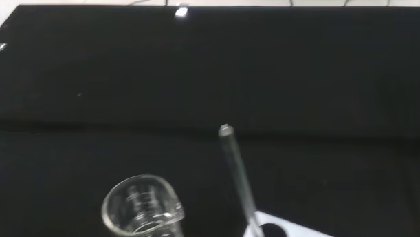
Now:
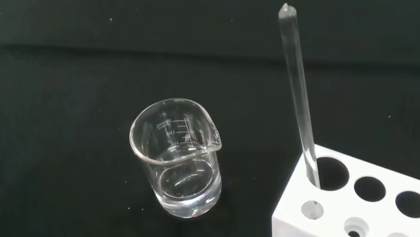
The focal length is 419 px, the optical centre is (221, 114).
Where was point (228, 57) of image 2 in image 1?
[188, 127]
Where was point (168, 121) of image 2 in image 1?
[136, 194]
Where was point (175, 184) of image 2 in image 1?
out of view
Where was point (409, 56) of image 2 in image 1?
[341, 125]
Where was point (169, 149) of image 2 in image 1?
[136, 218]
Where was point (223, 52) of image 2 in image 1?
[183, 123]
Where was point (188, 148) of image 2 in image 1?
[153, 215]
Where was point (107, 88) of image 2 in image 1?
[78, 159]
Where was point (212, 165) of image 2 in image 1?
[175, 230]
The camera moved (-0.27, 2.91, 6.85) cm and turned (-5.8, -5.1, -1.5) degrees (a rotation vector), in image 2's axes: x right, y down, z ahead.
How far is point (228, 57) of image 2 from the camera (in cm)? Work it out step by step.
Match in image 1: (188, 127)
Lens distortion: small
Corrected for the turn = (188, 127) rotated by (5.8, 5.1, 1.5) degrees = (226, 84)
Parallax in y = 84 - 57 = 27 px
Pixels from centre = 84 - 114 = -30 px
Depth = (focal length * move down - pixels from centre * move ahead) / parallax = (419 * 2.91 - (-30) * 6.85) / 27 = (1219.29 - (-205.5)) / 27 = 1424.79 / 27 = 52.8 cm
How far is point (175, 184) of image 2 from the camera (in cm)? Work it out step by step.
Match in image 1: out of view, so can't triangulate
Estimated depth ~ 37.2 cm
